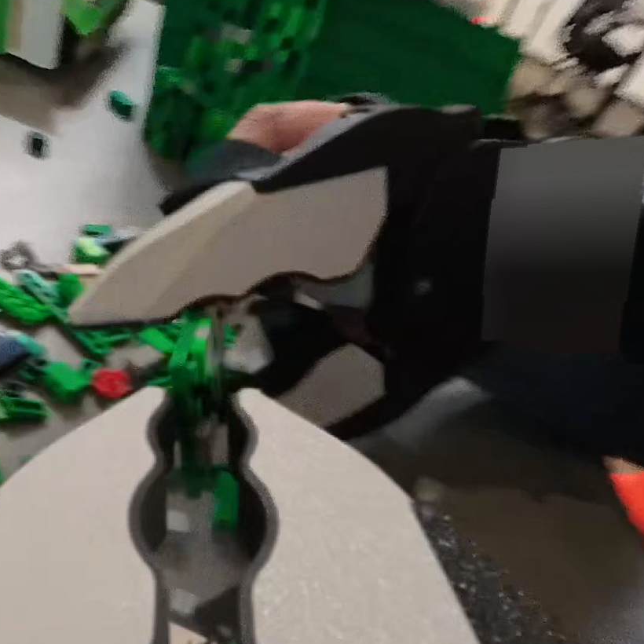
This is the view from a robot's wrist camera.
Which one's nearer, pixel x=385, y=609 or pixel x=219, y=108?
pixel x=385, y=609
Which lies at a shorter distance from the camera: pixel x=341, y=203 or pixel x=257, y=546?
pixel x=257, y=546
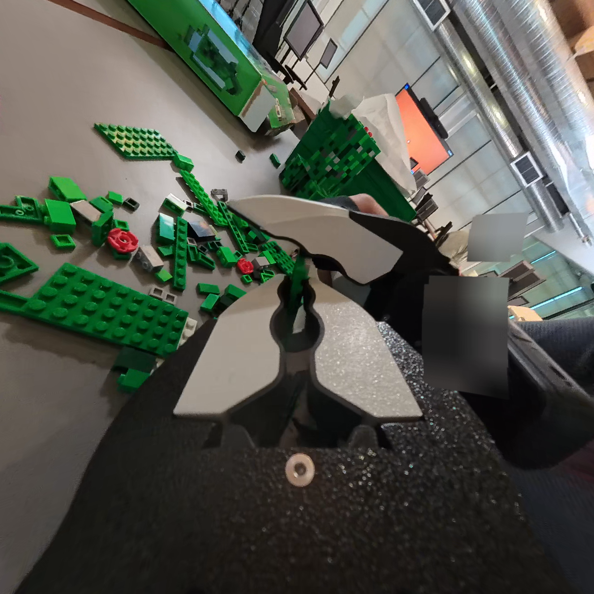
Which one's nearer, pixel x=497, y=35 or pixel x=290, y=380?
pixel x=290, y=380
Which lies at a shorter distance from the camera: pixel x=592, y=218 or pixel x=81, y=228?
pixel x=81, y=228
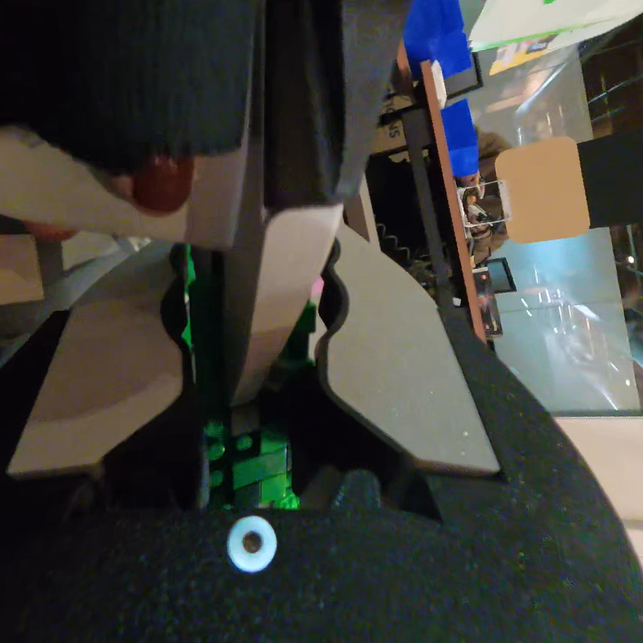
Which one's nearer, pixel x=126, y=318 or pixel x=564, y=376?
pixel x=126, y=318
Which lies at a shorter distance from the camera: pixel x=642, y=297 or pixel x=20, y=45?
pixel x=20, y=45
